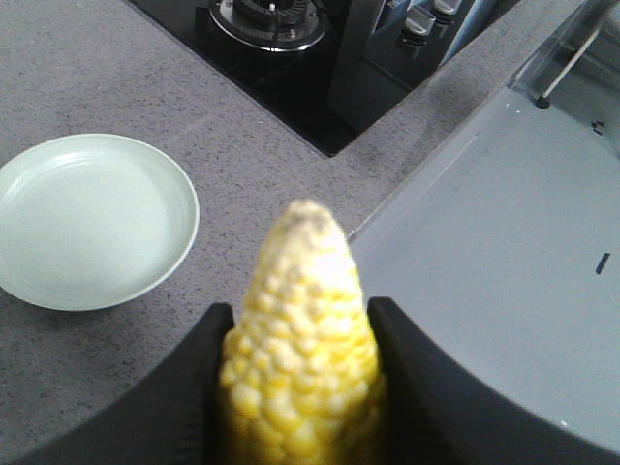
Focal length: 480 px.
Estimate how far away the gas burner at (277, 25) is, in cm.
69.5
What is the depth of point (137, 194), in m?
0.49
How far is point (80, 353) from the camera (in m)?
0.40
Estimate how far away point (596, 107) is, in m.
2.16
